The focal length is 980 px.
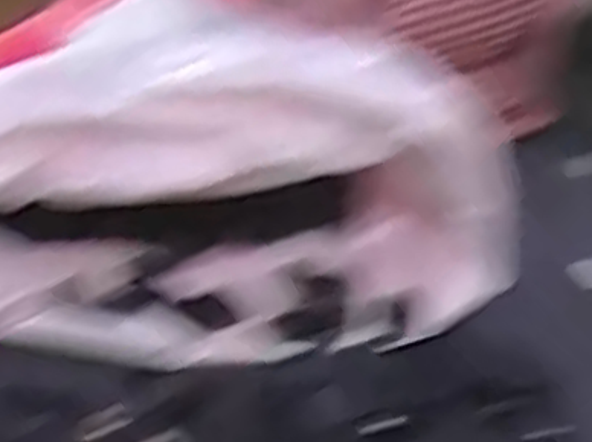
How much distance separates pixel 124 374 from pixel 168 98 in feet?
0.611

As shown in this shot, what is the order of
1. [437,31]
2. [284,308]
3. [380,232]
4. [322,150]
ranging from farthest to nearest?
[437,31] > [380,232] > [284,308] > [322,150]

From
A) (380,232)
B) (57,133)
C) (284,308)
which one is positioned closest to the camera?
(57,133)

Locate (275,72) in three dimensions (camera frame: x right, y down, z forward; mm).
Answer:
(-14, -97, 645)

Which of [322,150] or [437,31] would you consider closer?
[322,150]

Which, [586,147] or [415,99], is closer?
[415,99]

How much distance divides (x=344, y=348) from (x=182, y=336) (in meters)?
0.117

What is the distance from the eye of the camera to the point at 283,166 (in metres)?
0.655

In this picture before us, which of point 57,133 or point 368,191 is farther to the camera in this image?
point 368,191

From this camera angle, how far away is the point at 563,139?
3.361 feet

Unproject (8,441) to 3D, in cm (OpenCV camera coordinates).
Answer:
(-17.9, 13.7, 59.4)

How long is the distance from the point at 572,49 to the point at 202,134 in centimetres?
53.1

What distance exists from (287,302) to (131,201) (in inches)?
6.48

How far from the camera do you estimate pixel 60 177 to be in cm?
60.9

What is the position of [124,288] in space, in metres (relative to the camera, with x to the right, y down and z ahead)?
(-0.130, 0.051, 0.731)

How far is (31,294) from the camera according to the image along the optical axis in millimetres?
659

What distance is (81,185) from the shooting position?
612mm

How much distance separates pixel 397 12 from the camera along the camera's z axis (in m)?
0.959

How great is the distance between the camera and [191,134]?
24.61 inches

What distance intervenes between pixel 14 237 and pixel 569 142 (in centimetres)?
59.7

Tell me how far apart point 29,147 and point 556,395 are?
1.265 ft

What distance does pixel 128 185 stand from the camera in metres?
0.613

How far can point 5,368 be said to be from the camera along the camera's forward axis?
2.074 feet
